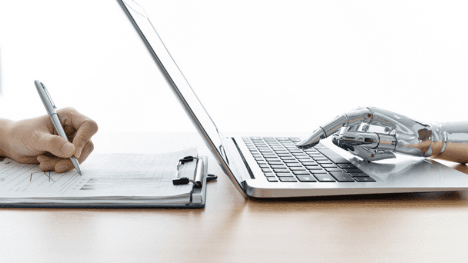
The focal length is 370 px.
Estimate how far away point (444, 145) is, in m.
0.513
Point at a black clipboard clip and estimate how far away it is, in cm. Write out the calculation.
Pixel: (196, 173)
Edges: (175, 172), (217, 176)
Size in the image = √((217 − 175)² + (176 − 172)²) = 42 px
Physical size ≈ 4.7 cm
Depth = focal length × physical size ÷ size in the image = 370 × 4.7 ÷ 42 = 41.4 cm
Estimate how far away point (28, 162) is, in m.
0.504
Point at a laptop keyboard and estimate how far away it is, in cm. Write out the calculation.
Pixel: (302, 162)
Edges: (247, 146), (374, 180)
Size in the image = √((374 − 247)² + (180 − 146)²) = 131 px
Physical size ≈ 17.6 cm
Depth = focal length × physical size ÷ size in the image = 370 × 17.6 ÷ 131 = 49.7 cm
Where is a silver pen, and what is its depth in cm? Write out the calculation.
Pixel: (54, 116)
Edges: (37, 80), (81, 175)
Size in the image = √((81 − 37)² + (175 − 80)²) = 105 px
Physical size ≈ 13.6 cm
Depth = focal length × physical size ÷ size in the image = 370 × 13.6 ÷ 105 = 47.9 cm
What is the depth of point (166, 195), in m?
0.379
